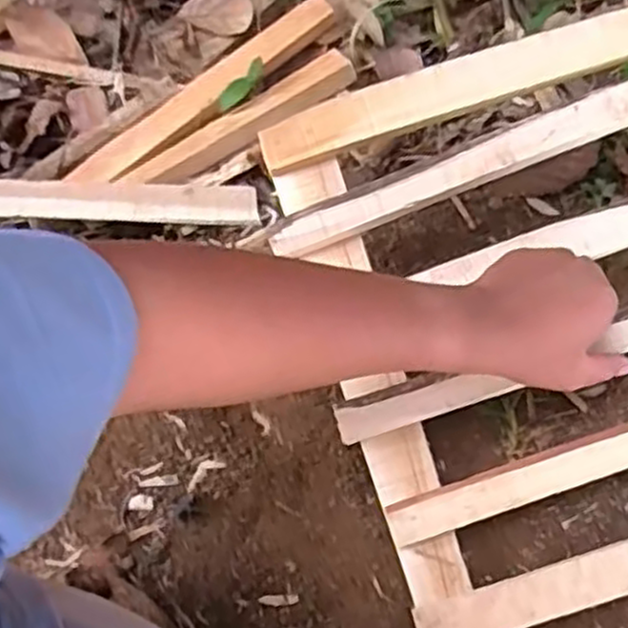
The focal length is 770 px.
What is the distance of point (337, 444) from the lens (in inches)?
25.39

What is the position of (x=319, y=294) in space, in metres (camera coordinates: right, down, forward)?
(0.005, -0.009, 0.461)

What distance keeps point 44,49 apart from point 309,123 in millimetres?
480

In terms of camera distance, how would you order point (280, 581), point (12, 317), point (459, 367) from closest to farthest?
point (12, 317), point (459, 367), point (280, 581)

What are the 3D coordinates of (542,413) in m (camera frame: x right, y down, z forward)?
(0.191, 0.083, 0.619)

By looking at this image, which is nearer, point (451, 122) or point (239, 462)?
point (239, 462)

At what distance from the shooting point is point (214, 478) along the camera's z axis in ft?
2.168

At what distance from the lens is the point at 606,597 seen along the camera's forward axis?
52.1 centimetres

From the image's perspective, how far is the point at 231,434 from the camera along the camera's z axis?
671mm

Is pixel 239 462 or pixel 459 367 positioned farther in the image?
pixel 239 462

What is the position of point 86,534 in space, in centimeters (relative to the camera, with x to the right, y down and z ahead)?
(-19.3, 19.1, 66.5)

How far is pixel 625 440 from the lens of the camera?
0.558 meters

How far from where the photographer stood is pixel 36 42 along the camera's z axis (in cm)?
101.3

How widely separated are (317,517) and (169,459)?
0.466ft

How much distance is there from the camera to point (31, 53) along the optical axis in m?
1.013

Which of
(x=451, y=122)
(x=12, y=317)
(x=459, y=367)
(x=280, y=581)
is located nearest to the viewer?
(x=12, y=317)

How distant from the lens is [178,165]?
90.7 cm

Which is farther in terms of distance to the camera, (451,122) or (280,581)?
(451,122)

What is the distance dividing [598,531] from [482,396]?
0.145 meters

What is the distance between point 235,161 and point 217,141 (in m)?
0.034

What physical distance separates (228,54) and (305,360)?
591 mm

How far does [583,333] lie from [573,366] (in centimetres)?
2.8

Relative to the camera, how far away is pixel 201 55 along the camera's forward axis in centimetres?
97.5
